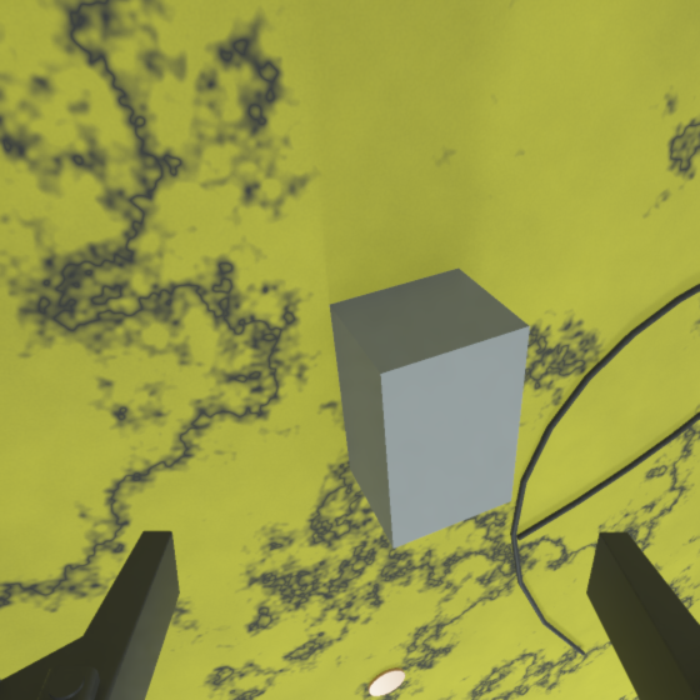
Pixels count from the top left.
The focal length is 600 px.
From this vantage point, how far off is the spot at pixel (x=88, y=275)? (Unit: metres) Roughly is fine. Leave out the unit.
0.15

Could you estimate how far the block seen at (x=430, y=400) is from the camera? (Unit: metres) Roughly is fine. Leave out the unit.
0.17

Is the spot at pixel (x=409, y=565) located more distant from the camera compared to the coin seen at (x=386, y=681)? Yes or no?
no

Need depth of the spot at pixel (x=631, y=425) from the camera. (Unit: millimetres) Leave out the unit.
290

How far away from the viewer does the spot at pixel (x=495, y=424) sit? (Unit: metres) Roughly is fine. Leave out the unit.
0.19

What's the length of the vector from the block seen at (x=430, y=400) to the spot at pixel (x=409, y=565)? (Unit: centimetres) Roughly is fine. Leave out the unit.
14

